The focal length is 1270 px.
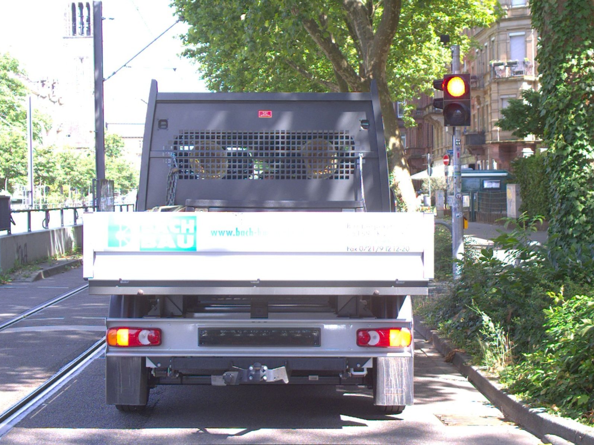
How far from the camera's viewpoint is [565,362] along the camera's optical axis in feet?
28.6

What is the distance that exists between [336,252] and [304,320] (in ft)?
4.23

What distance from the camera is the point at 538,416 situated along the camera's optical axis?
815 cm

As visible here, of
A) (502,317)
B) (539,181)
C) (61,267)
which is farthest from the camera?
(539,181)

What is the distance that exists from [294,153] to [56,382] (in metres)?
2.67

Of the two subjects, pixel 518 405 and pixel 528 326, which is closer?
pixel 518 405

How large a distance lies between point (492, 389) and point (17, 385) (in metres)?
3.72

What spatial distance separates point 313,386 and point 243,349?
1.08m

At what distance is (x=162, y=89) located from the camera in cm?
986

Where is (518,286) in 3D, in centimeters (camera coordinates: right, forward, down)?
(208, 1196, 60)

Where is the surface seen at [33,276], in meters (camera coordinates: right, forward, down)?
(-4.66, 22.48, 0.95)

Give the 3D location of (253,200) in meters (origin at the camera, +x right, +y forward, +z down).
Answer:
(-0.34, 9.92, -0.17)

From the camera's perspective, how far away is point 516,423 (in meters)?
8.58

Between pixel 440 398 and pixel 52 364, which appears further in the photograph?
pixel 52 364

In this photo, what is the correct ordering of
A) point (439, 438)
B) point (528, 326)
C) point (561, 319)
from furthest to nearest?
point (528, 326) > point (561, 319) > point (439, 438)

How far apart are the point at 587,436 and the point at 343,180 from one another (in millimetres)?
3189

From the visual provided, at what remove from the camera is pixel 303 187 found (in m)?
9.94

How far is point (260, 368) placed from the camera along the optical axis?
7921mm

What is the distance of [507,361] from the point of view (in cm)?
1002

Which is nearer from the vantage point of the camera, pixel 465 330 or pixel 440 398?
pixel 440 398

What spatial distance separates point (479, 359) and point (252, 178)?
2591mm

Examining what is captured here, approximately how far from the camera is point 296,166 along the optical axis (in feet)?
32.6

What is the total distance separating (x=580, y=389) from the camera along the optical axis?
27.0ft
